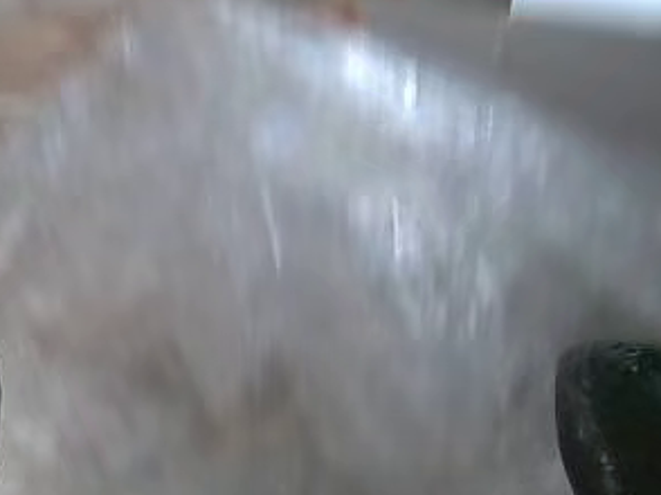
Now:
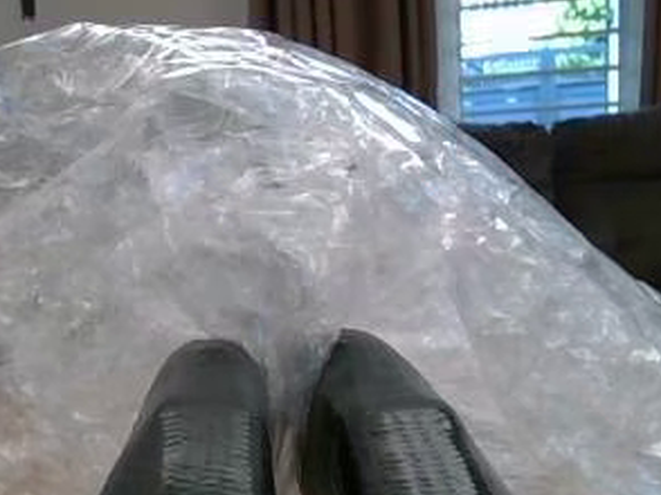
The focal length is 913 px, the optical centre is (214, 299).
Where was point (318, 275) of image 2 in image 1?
moved
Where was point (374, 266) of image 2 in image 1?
moved
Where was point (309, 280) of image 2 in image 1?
moved
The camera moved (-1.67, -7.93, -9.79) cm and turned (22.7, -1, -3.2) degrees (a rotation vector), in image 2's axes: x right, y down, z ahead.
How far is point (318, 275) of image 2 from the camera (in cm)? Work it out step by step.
In image 1: it moved, so can't triangulate
Depth by eye ≈ 10.7 cm
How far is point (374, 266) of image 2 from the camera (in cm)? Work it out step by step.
In image 1: it moved, so can't triangulate
Depth by eye ≈ 11.2 cm
